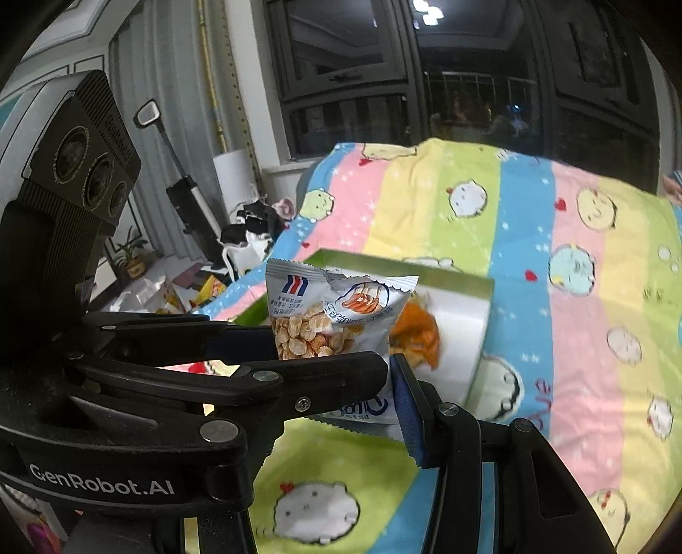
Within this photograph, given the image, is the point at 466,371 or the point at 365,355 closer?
the point at 365,355

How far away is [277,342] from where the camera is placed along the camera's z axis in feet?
0.339

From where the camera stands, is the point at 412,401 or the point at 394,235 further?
the point at 394,235

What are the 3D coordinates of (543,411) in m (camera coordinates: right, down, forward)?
(0.220, 0.129, 0.196)

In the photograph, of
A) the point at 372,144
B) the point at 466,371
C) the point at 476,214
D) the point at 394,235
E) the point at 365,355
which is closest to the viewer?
the point at 365,355

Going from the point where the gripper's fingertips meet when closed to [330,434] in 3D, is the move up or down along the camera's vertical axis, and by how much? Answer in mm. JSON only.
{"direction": "down", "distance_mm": 108}

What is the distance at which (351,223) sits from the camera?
1.778 ft

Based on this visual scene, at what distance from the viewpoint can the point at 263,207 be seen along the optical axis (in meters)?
0.646

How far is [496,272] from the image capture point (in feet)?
1.337

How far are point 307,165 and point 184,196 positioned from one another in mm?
616

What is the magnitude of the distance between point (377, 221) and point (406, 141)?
0.749m

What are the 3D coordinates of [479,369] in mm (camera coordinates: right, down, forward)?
(165, 91, 267)

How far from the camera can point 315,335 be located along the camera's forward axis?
3.69 inches

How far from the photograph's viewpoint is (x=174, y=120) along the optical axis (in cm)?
108.6

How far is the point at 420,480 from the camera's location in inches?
7.17

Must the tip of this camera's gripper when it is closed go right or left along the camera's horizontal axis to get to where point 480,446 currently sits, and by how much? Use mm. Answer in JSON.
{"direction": "right", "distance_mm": 39}

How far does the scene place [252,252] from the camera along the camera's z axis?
64.1cm

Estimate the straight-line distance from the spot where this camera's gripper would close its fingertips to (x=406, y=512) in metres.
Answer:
0.164

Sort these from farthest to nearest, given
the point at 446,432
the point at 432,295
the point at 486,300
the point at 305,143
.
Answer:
the point at 305,143
the point at 432,295
the point at 486,300
the point at 446,432

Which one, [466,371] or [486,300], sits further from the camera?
[486,300]

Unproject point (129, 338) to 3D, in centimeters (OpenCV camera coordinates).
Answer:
(-8.7, 2.0, 8.3)

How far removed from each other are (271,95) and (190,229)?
791 millimetres

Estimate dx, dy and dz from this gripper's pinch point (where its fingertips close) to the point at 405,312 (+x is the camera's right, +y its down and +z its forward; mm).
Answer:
(72, -14, 152)

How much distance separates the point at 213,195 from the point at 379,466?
151.9 centimetres

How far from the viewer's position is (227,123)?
0.996 meters

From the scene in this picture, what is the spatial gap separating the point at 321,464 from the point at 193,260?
1839 mm

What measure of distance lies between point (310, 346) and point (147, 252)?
2.456 m
